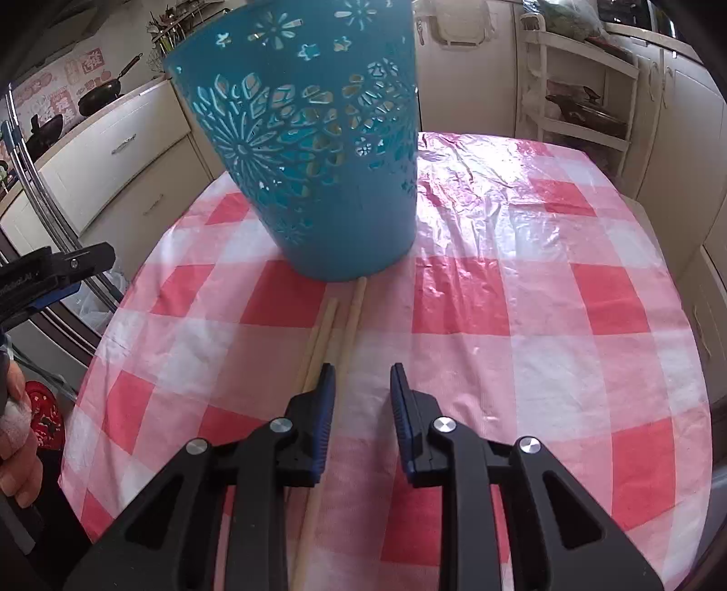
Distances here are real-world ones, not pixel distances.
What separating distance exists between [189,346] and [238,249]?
0.309 feet

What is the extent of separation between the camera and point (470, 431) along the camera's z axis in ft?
0.245

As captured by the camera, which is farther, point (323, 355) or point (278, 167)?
point (323, 355)

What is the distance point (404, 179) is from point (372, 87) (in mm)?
57

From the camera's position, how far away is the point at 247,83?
7.1cm

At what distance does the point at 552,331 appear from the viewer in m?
0.129

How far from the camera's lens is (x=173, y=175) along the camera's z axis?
3.313ft

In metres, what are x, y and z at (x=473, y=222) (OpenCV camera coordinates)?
(0.081, -0.060, 0.189)

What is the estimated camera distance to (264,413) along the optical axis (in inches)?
5.17

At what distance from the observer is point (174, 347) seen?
16.7 centimetres

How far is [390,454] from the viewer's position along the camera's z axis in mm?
111

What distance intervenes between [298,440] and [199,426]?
96 millimetres

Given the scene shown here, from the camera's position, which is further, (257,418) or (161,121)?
(161,121)

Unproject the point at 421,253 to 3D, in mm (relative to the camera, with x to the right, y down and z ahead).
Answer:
(38, -33, 179)

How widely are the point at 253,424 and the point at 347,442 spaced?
51 mm

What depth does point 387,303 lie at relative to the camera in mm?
161

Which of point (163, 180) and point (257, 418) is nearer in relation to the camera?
point (257, 418)
